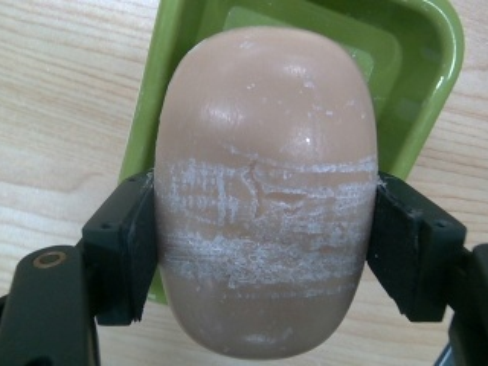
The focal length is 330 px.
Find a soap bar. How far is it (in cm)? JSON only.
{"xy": [266, 159], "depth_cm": 6.9}
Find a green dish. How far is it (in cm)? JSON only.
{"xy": [398, 34], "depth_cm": 12.3}
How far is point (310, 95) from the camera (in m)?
0.069
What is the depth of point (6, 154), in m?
0.143
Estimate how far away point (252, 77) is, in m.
0.069
